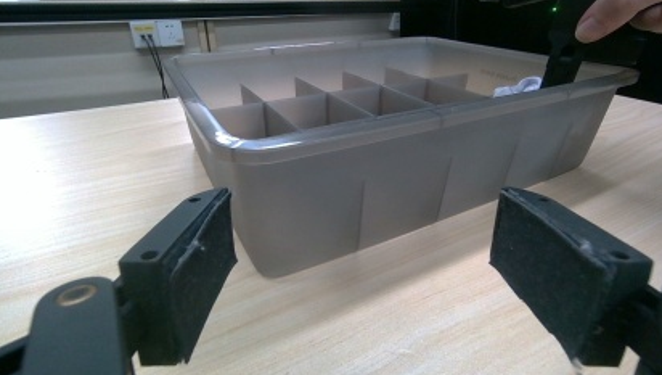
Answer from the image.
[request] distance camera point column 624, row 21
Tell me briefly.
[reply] From the viewpoint of this photo, point column 624, row 21 is 20.6 centimeters away.
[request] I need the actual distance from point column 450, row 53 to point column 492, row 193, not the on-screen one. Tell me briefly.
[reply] Measured in 3D, the distance from point column 450, row 53 to point column 492, row 193 is 22.4 centimeters.
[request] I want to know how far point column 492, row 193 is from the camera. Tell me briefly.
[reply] The camera is separated from point column 492, row 193 by 23.4 centimeters.
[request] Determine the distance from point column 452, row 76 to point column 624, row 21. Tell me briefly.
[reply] From point column 452, row 76 to point column 624, row 21 it is 16.3 centimeters.
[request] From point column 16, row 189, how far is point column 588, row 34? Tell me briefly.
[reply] As the crow flies, point column 16, row 189 to point column 588, row 34 is 41.1 centimeters.
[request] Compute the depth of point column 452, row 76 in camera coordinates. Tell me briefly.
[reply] From the viewpoint of this photo, point column 452, row 76 is 36.1 centimeters away.
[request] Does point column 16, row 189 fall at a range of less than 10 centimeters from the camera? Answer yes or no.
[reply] No
